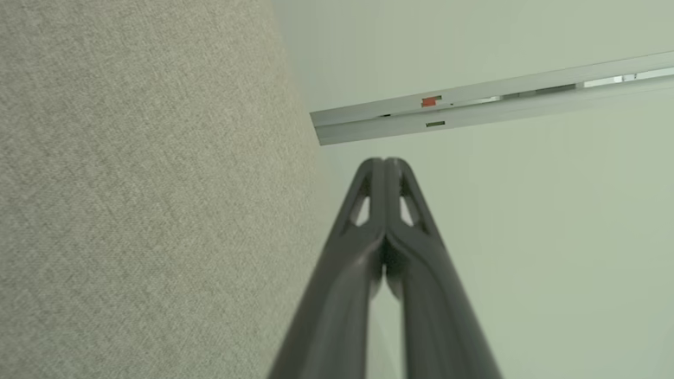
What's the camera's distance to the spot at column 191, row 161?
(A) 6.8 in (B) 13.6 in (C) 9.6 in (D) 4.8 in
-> C
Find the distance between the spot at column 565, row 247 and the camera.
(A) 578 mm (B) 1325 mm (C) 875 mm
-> C
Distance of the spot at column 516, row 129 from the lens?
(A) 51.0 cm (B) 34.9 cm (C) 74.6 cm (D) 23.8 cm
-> C
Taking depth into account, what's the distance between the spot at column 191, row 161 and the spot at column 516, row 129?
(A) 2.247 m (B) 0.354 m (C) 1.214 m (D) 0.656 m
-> D
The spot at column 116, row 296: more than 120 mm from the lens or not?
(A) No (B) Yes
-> B
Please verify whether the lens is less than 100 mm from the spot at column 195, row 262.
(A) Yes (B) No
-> B
